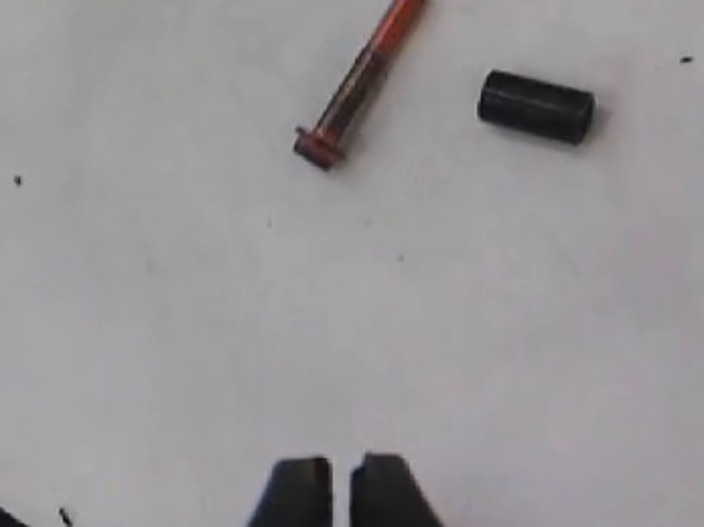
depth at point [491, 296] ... 13.5 inches
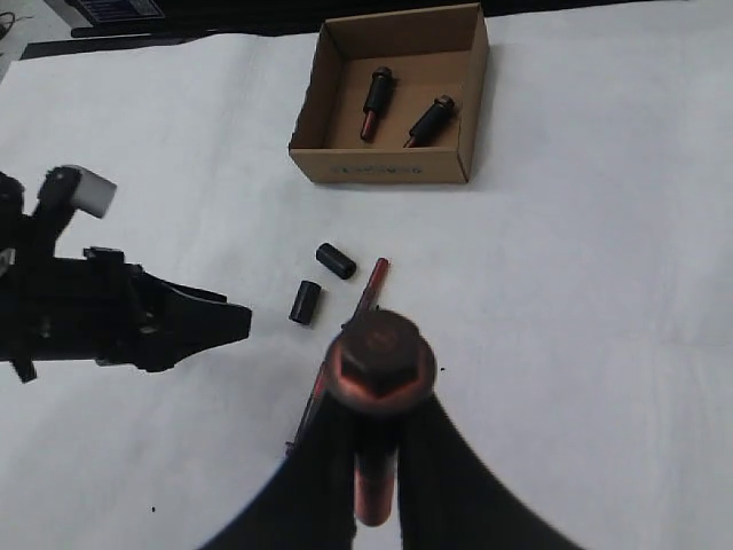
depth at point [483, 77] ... 20.9 inches
